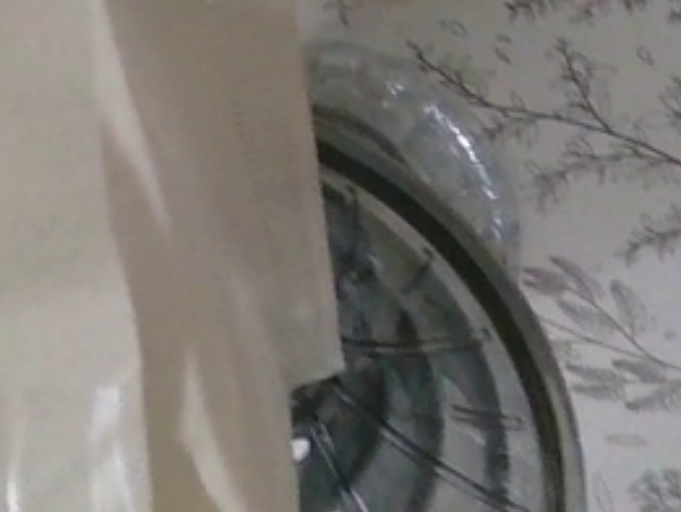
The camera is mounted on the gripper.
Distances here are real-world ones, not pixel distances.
distance from the spot at (653, 502) to the spot at (653, 137):
10.6 cm
the spot at (653, 137) depth (from camera):
28.2 cm
the spot at (598, 385) camera range:
29.8 cm
the spot at (413, 43) camera distance:
28.3 cm
the spot at (366, 45) camera range:
28.5 cm
the spot at (653, 502) depth (from camera):
30.4 cm
viewer distance to the spot at (648, 194):
28.5 cm
